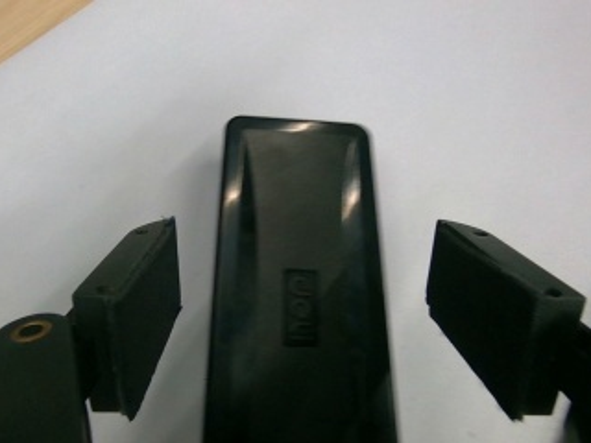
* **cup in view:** Nope
